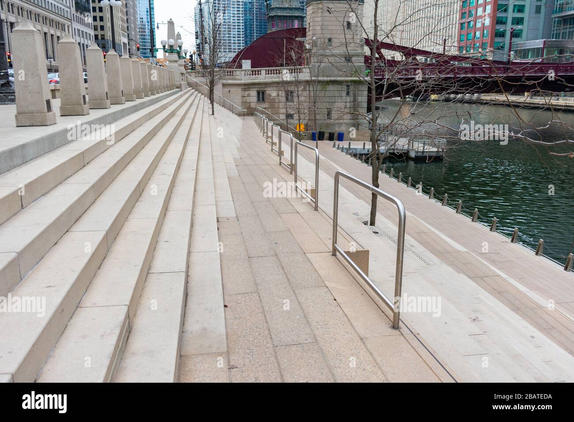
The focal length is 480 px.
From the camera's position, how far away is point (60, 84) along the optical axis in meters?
10.1

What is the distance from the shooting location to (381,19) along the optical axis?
20.4 m

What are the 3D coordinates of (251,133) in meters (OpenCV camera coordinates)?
(-1.75, -3.82, 23.44)

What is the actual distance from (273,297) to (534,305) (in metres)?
7.51

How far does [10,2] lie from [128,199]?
3587cm

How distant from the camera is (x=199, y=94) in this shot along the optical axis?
4766 cm

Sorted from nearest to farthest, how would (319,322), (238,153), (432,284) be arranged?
1. (319,322)
2. (432,284)
3. (238,153)

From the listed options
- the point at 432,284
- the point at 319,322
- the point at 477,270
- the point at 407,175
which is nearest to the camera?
the point at 319,322

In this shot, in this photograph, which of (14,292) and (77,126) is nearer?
(14,292)

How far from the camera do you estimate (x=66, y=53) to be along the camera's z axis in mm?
9680

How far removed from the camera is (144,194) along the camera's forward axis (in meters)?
7.11

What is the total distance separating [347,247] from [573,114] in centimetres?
7810

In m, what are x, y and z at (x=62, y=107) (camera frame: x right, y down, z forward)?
(-4.78, -2.20, 10.12)

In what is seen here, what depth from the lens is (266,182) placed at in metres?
10.8

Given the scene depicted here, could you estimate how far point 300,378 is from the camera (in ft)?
11.8

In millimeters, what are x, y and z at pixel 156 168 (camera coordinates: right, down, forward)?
(-2470, -809, 9039)

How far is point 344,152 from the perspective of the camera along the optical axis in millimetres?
38844

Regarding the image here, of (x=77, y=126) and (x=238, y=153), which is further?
(x=238, y=153)

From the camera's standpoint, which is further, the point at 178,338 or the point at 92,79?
the point at 92,79

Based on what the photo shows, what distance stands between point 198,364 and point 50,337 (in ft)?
3.55

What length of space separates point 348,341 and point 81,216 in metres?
3.13

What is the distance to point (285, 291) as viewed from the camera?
5.20 metres

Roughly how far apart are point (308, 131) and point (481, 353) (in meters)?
46.6
